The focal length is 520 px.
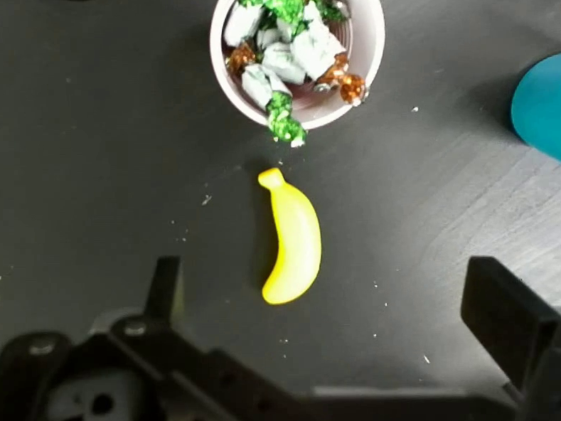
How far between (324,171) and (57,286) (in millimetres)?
198

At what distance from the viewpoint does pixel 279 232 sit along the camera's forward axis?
345mm

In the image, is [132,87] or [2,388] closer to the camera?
[2,388]

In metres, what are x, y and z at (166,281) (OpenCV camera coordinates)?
(-0.030, 0.019, 0.135)

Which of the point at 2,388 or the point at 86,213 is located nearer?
the point at 2,388

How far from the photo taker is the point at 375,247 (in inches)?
14.67

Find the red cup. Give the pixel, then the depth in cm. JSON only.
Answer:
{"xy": [369, 27], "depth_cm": 24.8}

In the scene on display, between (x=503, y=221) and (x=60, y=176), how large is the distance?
0.988 feet

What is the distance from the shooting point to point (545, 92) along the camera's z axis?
1.050 ft

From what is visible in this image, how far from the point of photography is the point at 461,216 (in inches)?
14.77

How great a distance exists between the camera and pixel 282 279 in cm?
35.3

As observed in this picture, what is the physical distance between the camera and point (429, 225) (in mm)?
374

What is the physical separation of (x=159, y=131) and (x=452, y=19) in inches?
7.61

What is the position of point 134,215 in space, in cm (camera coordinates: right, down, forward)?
(-9.7, 0.3, 33.8)

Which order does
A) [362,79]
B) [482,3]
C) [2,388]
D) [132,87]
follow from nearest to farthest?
[2,388], [362,79], [132,87], [482,3]

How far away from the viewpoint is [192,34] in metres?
0.313

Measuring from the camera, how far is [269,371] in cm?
39.1

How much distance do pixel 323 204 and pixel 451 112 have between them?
101mm
